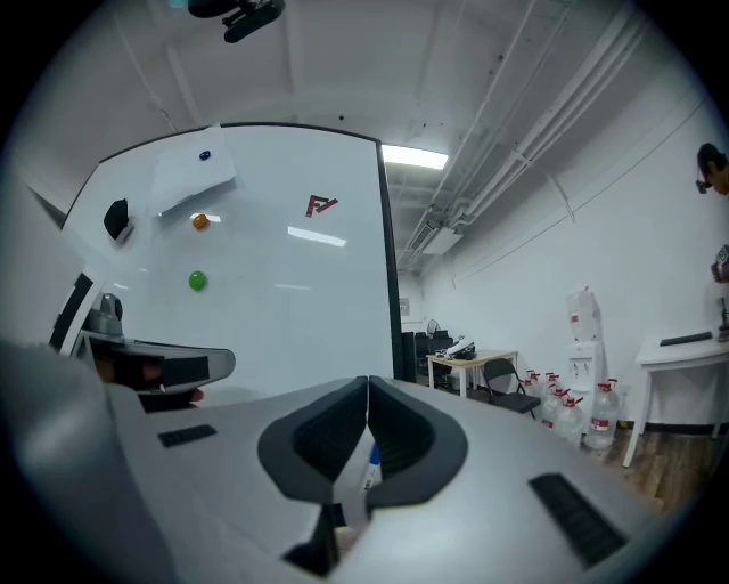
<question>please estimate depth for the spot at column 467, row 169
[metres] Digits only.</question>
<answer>2.054</answer>
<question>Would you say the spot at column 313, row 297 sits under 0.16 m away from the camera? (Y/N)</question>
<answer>N</answer>
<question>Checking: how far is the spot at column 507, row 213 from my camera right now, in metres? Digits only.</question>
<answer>2.075</answer>
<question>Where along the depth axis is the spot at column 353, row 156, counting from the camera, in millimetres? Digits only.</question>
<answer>394</answer>
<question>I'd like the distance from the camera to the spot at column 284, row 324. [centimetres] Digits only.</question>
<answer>25.0</answer>
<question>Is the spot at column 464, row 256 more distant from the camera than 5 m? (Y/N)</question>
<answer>N</answer>
